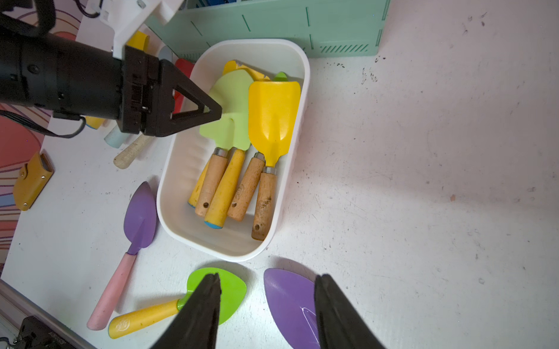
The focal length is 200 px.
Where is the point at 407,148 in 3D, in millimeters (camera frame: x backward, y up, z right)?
(-247, 29, 154)

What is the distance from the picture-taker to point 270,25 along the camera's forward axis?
25.6 cm

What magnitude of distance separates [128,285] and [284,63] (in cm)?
40.2

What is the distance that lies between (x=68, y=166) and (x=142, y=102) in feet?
1.28

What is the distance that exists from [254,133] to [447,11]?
287 millimetres

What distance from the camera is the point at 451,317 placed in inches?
8.30

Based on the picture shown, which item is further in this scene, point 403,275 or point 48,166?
point 48,166

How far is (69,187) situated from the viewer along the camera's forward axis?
1.289 ft

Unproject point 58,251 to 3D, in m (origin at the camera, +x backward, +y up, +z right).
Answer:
(-0.371, -0.140, -0.431)

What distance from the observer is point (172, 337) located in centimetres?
6.3

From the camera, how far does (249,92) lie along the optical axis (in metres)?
0.27

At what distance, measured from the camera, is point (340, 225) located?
0.823 ft

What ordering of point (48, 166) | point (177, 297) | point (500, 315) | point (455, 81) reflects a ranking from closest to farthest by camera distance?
point (500, 315) < point (455, 81) < point (177, 297) < point (48, 166)

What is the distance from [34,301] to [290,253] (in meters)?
0.52

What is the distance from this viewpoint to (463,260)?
216 mm

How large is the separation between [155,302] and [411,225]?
0.37m

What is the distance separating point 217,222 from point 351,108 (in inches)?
8.96

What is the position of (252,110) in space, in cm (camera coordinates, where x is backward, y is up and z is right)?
(-27.1, 8.1, -3.8)

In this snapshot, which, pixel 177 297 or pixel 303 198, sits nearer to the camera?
pixel 303 198

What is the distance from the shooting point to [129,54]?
0.17 metres

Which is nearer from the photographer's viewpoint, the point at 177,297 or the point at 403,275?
the point at 403,275

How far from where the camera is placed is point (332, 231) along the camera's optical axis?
0.828ft

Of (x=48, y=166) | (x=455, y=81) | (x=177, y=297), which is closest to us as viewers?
(x=455, y=81)
